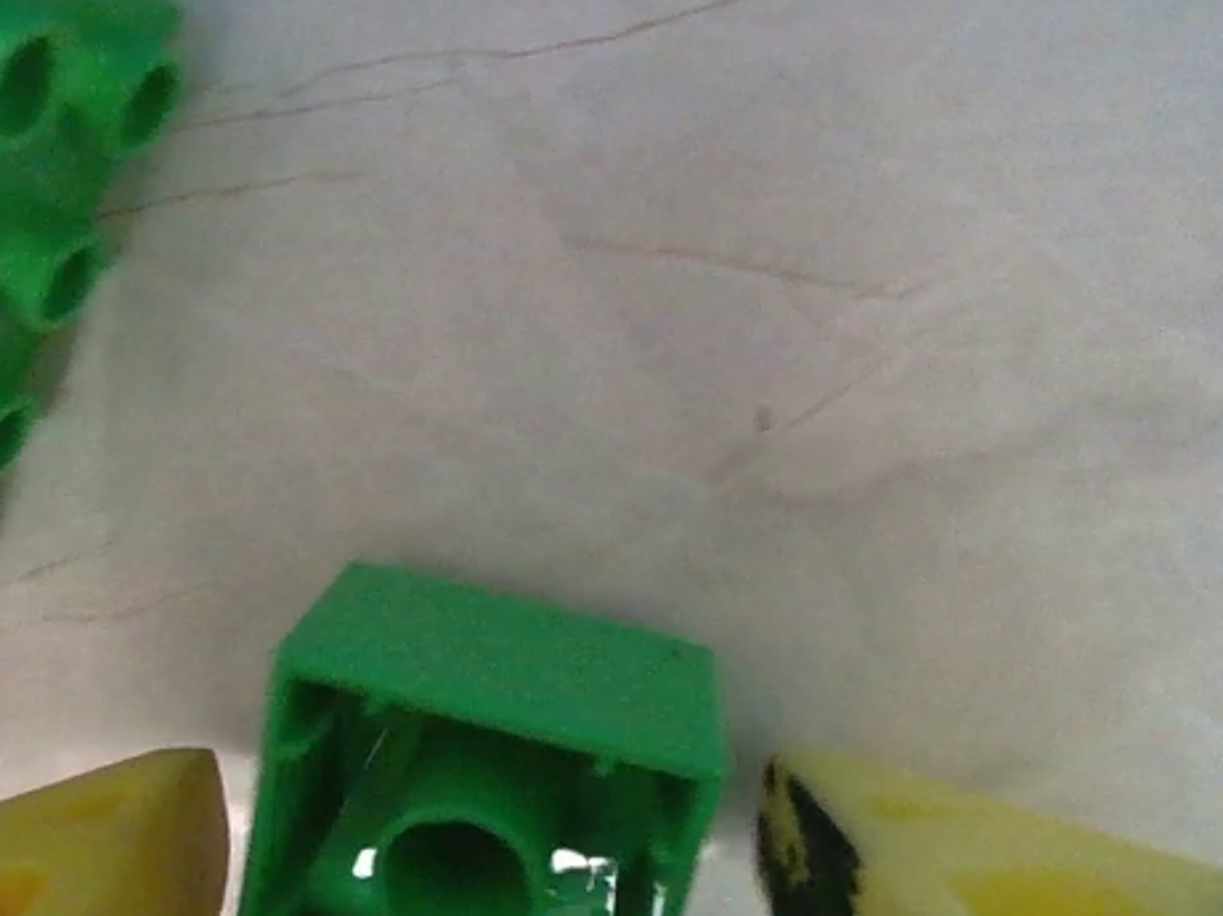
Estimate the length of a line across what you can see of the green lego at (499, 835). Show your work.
True size ≈ 3.1 cm
Edge pixels: (257, 799), (692, 864)
Apparent size = sqrt((692 - 257)^2 + (864 - 799)^2) = 440 px
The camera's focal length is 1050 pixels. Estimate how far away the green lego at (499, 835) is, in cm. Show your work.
Distance from the camera = focal length * true size / apparent size = 1050 * 3.1 / 440 = 7.4 cm
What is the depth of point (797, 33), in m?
0.080
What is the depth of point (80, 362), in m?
0.096
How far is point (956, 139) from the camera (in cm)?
7.9
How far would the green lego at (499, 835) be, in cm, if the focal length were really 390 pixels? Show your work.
Distance from the camera = focal length * true size / apparent size = 390 * 3.1 / 440 = 2.7 cm
